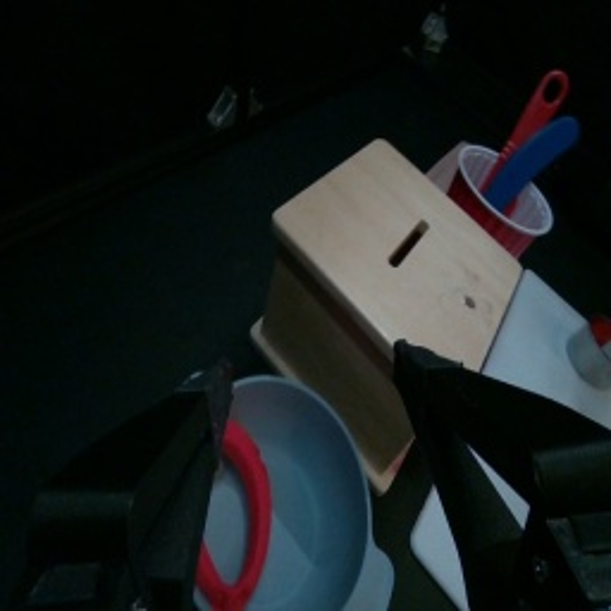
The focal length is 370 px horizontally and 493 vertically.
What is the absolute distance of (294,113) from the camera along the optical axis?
575 mm

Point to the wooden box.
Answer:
[395, 258]

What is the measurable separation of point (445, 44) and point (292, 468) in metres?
0.81

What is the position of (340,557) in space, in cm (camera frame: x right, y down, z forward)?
(2.4, 12.8, 25.3)

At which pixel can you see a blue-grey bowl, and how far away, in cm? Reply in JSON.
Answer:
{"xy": [299, 490], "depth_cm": 28.7}

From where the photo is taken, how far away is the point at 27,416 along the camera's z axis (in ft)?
0.91

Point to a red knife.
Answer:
(542,108)

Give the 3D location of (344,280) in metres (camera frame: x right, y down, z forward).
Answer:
(0.027, -0.014, 0.259)

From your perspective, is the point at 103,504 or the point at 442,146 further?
the point at 442,146

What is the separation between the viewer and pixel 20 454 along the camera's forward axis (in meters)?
0.26

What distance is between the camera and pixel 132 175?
0.41 meters

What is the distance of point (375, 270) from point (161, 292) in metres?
0.21

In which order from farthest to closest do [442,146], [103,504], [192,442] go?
[442,146]
[192,442]
[103,504]

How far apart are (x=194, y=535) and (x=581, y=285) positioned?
577mm

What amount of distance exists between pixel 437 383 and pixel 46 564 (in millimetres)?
100

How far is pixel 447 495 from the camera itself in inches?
4.40

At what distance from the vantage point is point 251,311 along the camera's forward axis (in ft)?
1.21

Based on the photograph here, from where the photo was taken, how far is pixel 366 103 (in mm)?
641

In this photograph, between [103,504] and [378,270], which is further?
[378,270]

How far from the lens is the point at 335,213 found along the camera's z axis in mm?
291
